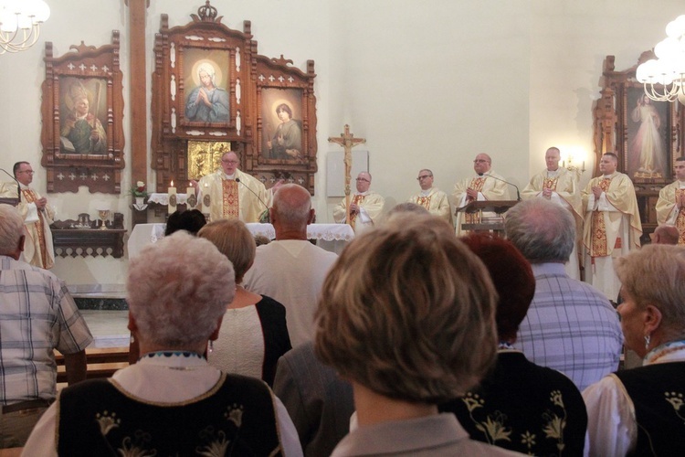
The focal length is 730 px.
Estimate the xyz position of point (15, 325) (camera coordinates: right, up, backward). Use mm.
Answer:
(-1247, -371, -2789)

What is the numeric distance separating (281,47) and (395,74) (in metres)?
1.98

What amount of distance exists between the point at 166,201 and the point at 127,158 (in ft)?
3.70

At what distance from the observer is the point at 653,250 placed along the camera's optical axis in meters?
2.10

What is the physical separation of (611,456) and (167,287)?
47.7 inches

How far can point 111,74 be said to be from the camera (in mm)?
11445

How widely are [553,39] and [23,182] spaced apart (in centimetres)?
860

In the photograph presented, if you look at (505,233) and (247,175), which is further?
(247,175)

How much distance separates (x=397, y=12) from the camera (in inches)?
497

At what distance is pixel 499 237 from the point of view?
1.94m

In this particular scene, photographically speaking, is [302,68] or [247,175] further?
[302,68]

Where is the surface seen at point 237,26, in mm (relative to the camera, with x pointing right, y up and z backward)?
(-1744, 3374, -12211)

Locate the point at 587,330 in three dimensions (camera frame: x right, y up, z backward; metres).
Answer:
(0.81, -0.34, -2.43)

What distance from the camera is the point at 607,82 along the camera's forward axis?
1233 cm

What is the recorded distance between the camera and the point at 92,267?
11.3 metres

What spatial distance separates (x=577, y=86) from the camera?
12242 millimetres

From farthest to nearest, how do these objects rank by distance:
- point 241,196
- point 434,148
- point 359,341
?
point 434,148 → point 241,196 → point 359,341

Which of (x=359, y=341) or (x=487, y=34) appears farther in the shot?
(x=487, y=34)

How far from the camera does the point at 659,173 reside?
12.5 metres

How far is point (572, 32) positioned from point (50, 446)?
12.3m

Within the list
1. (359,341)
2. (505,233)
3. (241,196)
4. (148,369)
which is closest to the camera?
(359,341)

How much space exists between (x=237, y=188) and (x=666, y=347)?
8655 millimetres

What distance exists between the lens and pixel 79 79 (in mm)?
11336
